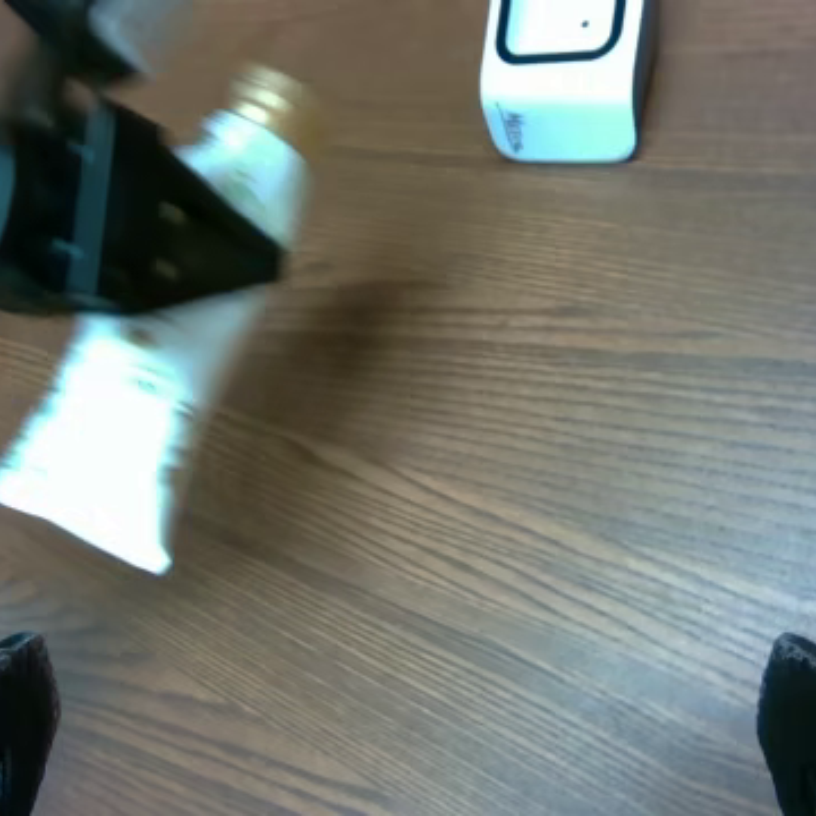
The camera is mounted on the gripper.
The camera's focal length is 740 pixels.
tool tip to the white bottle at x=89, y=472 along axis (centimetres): 19
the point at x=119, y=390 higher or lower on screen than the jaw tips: higher
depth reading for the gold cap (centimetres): 33
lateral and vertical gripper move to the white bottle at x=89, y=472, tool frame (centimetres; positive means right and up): -13, -8
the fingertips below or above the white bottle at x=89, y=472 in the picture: below
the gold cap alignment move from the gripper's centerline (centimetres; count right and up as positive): -6, 6
